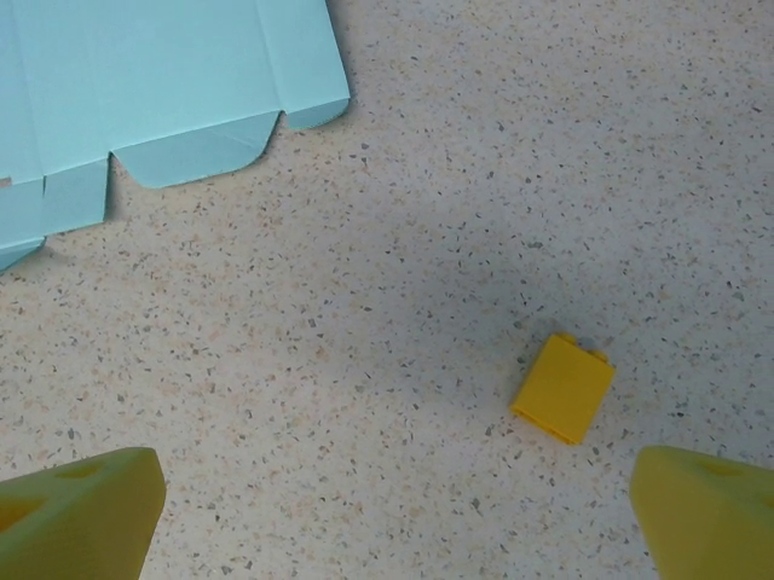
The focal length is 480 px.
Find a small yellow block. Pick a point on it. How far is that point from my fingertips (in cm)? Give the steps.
Where the fingertips would meet: at (395, 470), depth ≈ 9.3 cm
Small yellow block: at (565, 386), depth ≈ 20.6 cm
Ahead = object depth - fingertip depth = 20.6 - 9.3 = 11.3 cm
Right of the fingertips ≈ 7.6 cm
Down from the fingertips ≈ 0.5 cm
Distance = √(ahead² + right² + down²) = √(11.3² + 7.6² + 0.5²) = 13.6 cm
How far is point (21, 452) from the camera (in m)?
0.219
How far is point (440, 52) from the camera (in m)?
0.288
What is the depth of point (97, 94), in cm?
28.6
